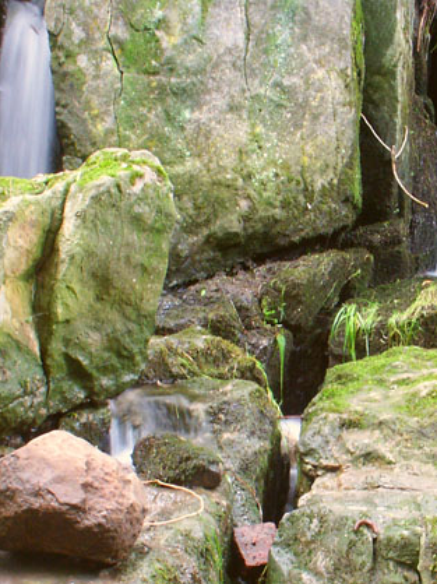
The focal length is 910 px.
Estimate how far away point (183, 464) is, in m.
3.34
